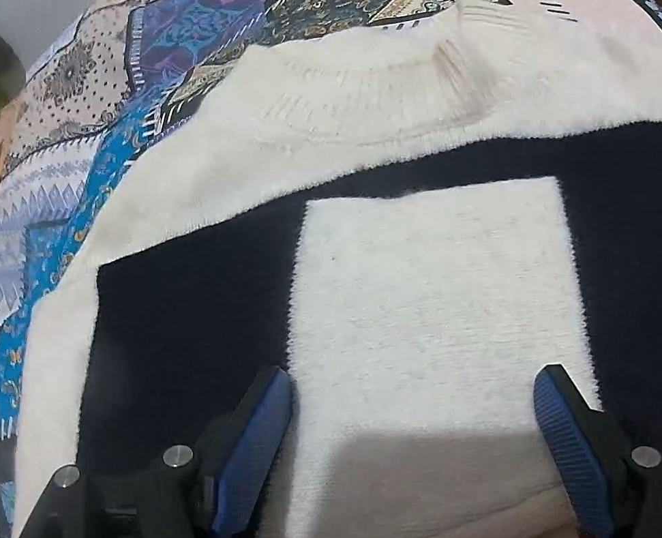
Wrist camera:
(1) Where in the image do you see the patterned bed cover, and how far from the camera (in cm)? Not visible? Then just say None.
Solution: (208, 10), 43.1 cm
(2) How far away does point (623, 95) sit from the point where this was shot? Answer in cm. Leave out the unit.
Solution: 15.3
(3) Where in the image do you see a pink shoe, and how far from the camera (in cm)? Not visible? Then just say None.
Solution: None
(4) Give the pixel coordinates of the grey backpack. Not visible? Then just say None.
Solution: None
